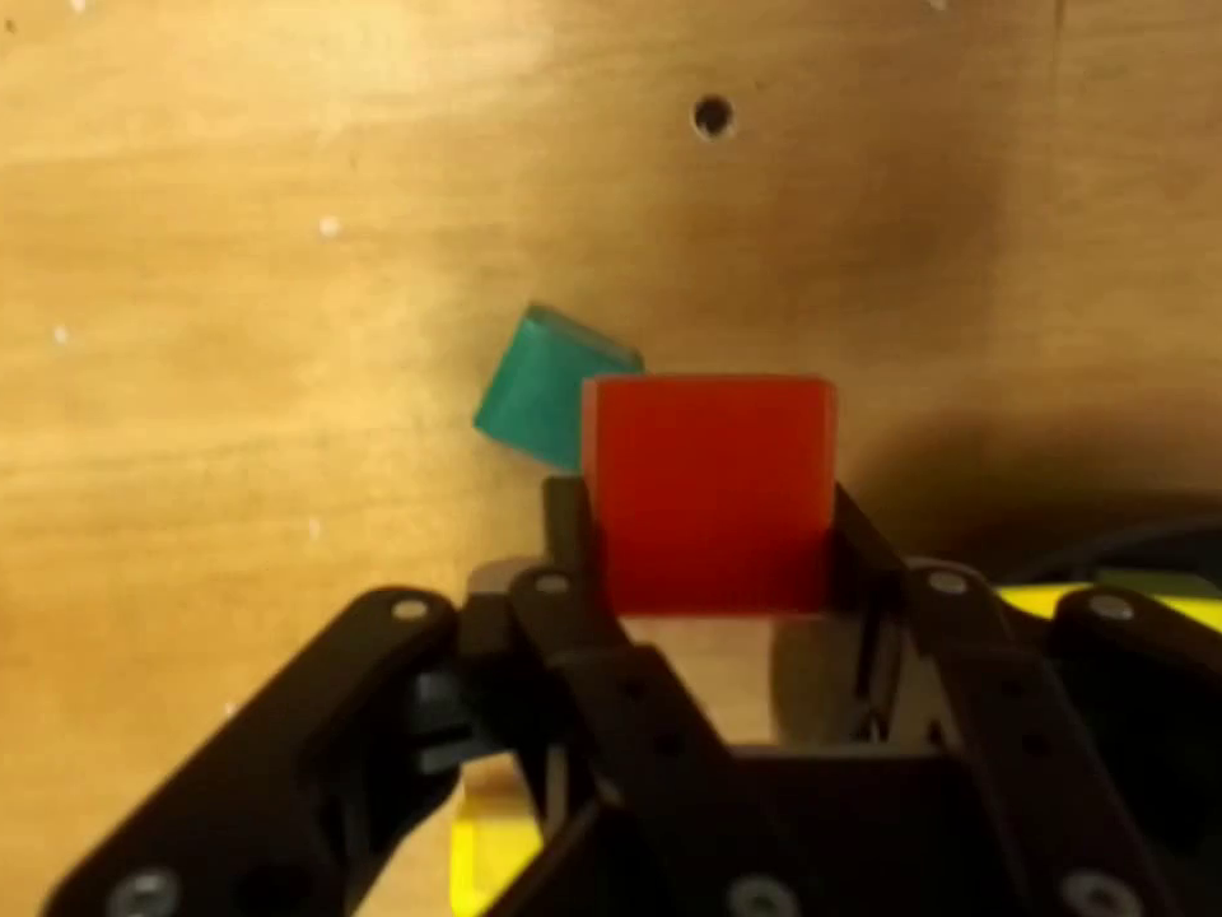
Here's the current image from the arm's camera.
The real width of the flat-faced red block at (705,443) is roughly 3.9 centimeters.
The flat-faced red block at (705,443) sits 15.0 centimeters from the camera.
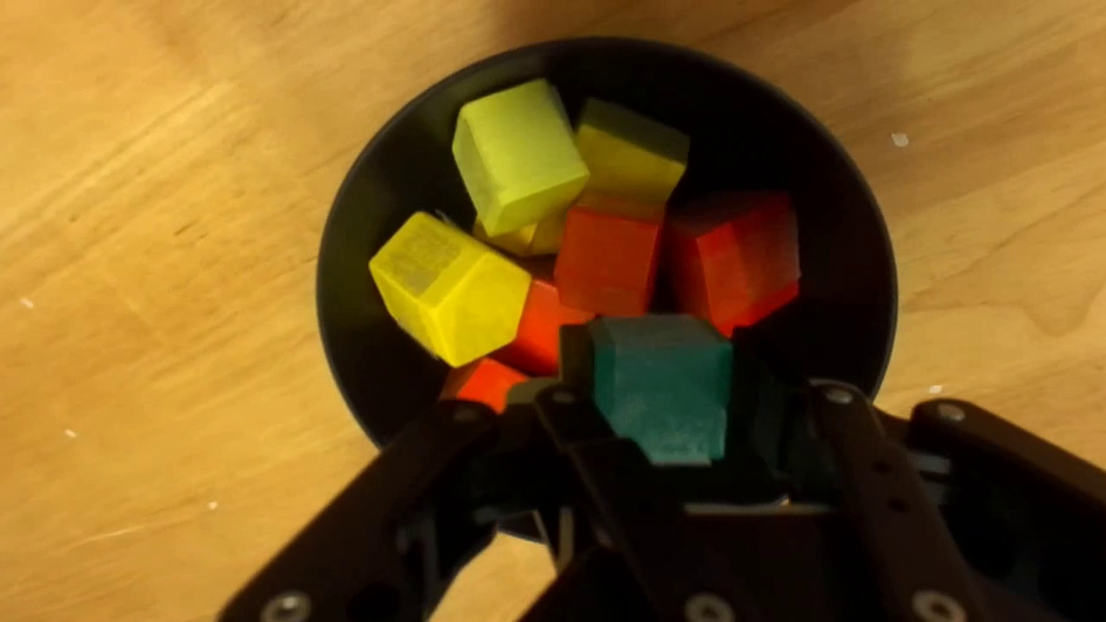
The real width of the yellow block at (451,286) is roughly 5.2 centimeters.
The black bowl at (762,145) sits 19.4 centimeters from the camera.
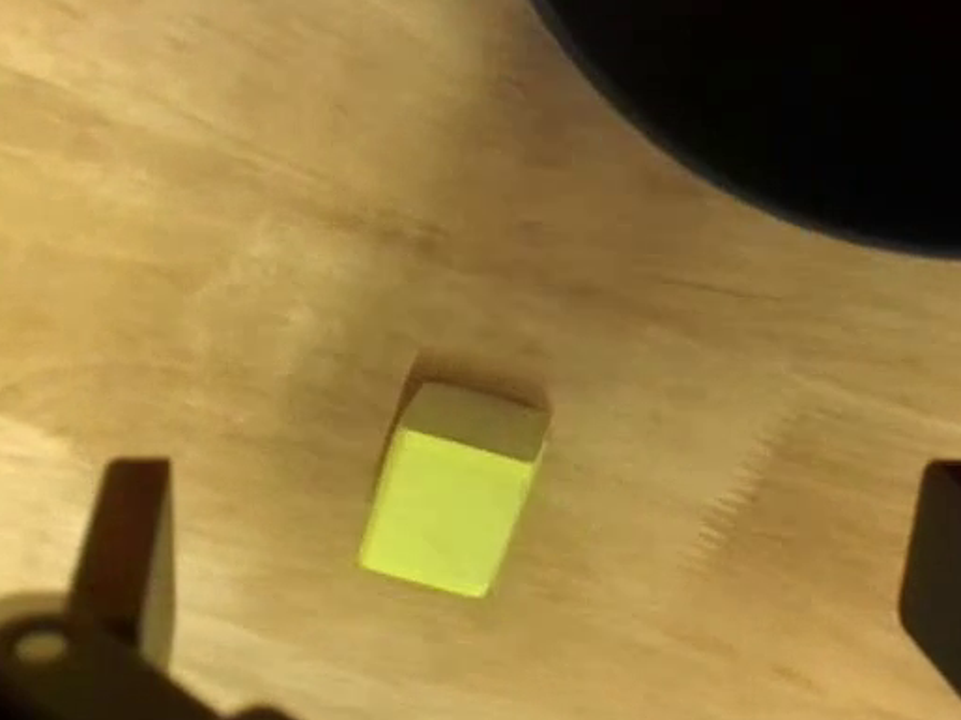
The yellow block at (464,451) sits 27.0 centimeters from the camera.
